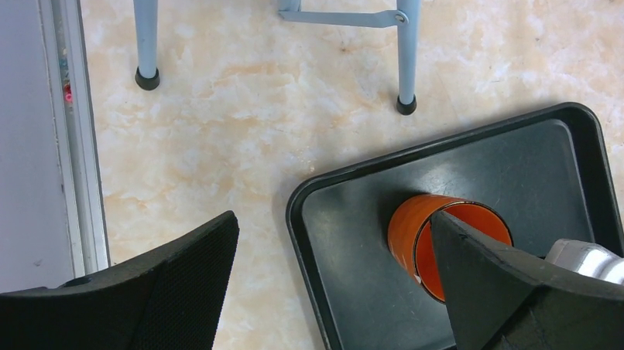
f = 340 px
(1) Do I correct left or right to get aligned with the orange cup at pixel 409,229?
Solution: Right
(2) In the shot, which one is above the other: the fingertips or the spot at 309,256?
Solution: The fingertips
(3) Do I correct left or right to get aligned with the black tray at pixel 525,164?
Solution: Right
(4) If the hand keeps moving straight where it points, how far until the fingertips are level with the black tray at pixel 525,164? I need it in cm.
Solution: 16.5cm
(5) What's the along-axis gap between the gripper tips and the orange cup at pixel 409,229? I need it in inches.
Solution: 2.8in
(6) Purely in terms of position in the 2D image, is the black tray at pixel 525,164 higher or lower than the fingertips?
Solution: Higher
